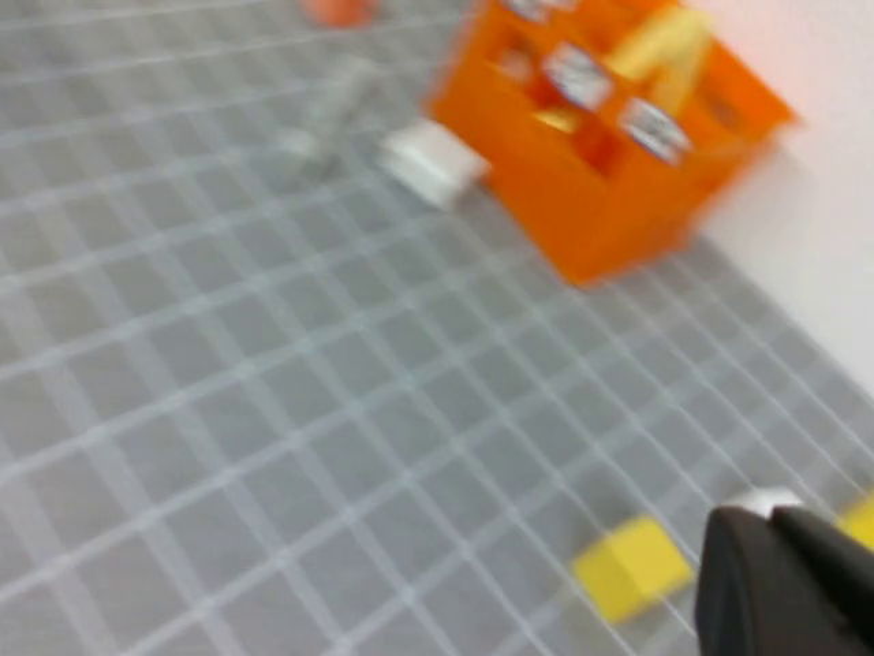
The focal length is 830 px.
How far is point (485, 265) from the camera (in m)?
0.543
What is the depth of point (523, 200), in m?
0.575
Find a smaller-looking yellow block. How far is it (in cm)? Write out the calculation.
Location: (632, 566)
Edge pixels: (591, 596), (671, 542)
Size in pixels = √((671 − 591)² + (596 − 542)²) = 97 px
Physical size ≈ 5.1 cm
Depth = focal length × physical size / size in pixels = 830 × 5.1 / 97 = 43.6 cm
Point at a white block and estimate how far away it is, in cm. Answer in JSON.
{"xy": [424, 156], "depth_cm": 55.3}
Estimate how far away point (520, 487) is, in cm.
45.3
